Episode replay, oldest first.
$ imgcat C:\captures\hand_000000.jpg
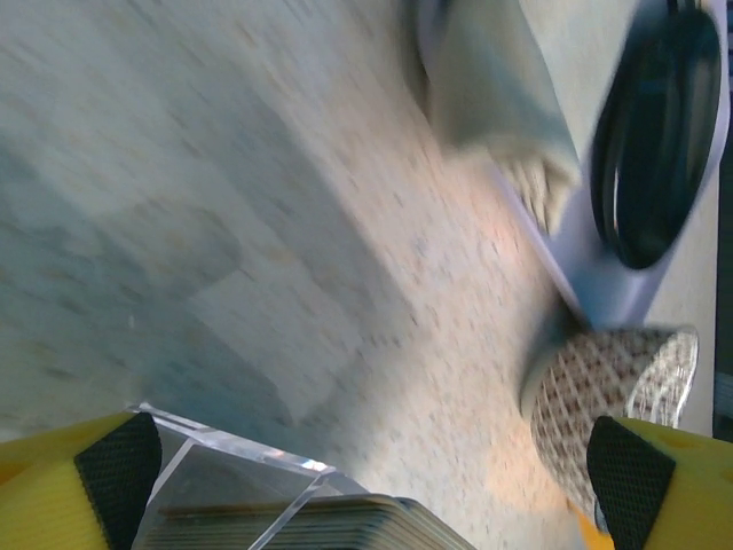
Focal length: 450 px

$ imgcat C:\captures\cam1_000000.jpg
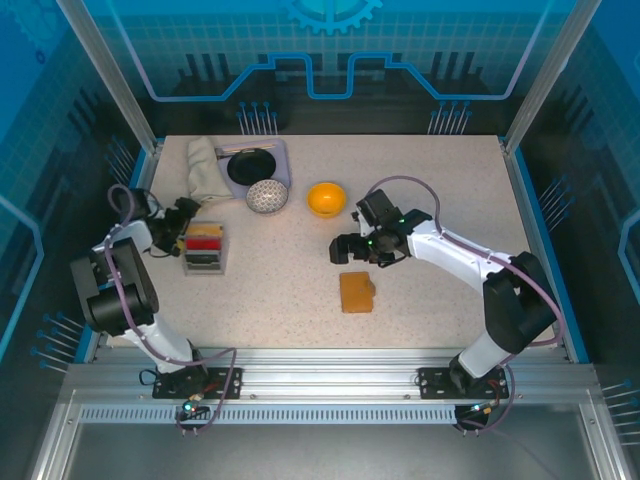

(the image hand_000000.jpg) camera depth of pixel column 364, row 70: 5.4 in
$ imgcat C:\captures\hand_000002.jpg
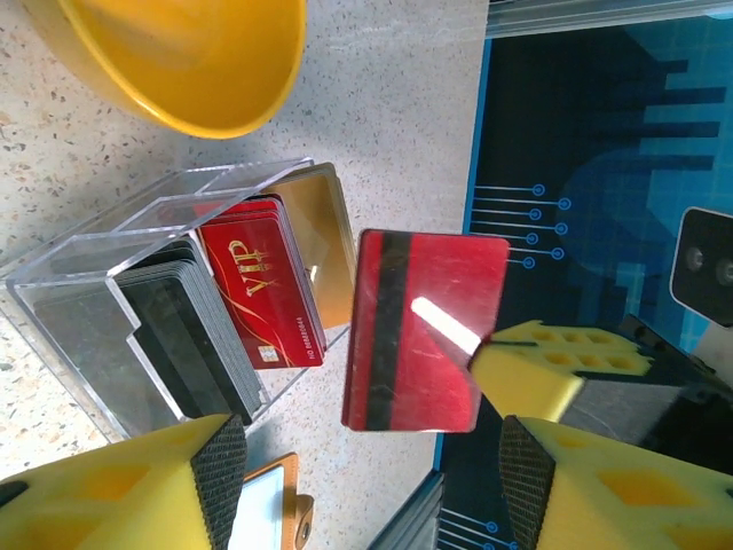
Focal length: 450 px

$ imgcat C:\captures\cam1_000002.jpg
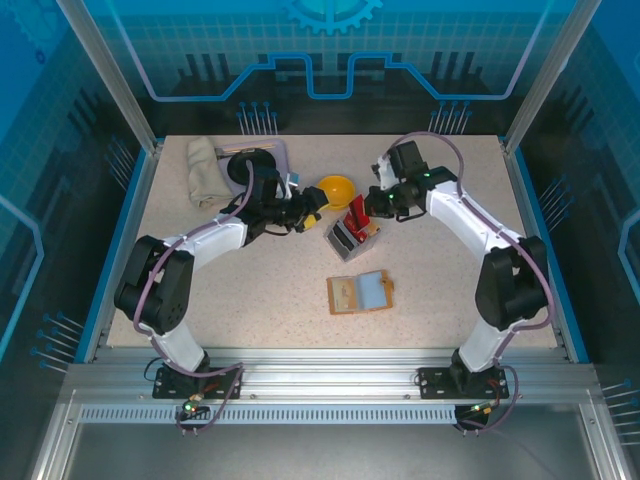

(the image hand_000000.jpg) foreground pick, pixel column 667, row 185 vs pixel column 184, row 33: Pixel column 184, row 33
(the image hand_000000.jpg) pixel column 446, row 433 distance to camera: 8.6 in
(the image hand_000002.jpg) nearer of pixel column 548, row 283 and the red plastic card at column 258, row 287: The red plastic card at column 258, row 287
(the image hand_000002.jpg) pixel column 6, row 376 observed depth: 6.4 in
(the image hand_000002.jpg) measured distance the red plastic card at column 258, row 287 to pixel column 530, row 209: 23.1 in
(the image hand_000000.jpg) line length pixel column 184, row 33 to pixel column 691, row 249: 18.6 in
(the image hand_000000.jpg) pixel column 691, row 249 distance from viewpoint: 16.5 in
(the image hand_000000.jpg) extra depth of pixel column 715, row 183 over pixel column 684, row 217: 4.3 in
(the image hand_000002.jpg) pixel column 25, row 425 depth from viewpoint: 6.7 in
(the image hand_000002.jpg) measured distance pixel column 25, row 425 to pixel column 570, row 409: 8.1 in
